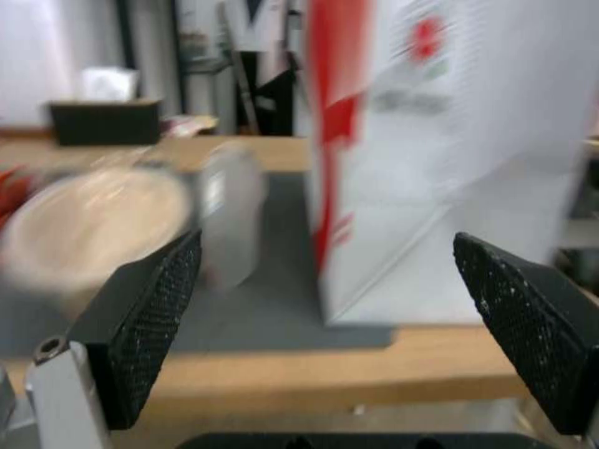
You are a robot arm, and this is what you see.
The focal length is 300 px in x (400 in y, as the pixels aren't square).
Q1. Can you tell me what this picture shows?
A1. A gripper with two black textured fingers faces a wooden table holding a white and red bag, a clear bottle-like item and a pale round container, all rather blurry.

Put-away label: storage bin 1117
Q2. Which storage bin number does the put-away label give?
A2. The label gives storage bin 1117.

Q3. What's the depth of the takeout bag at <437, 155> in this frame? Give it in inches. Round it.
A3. roughly 9 inches

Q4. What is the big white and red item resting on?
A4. It is resting on a dark grey mat on a wooden table.

